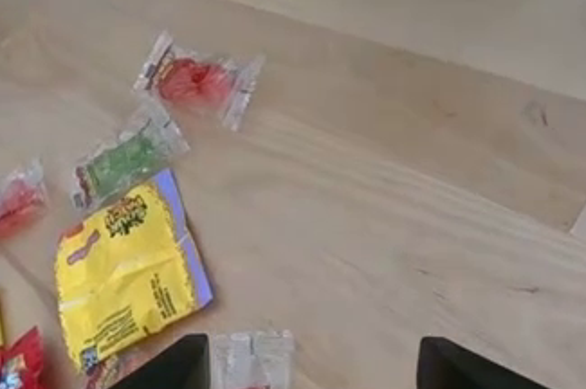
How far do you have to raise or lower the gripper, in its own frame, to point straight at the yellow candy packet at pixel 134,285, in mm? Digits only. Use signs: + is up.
-53
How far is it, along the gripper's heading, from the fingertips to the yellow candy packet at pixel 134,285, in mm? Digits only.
153
